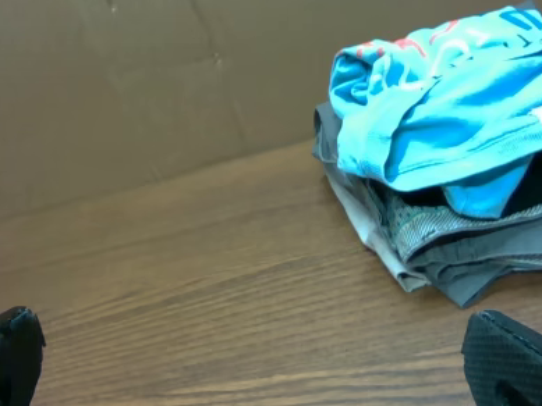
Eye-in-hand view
Along the line the hand is pointing, how far ahead of the fingertips does the blue shirt @ <438, 92> lie? Give it in centimeters.
22.0
Would you need to slide right to line up with the blue shirt @ <438, 92>? (Y/N)
Y
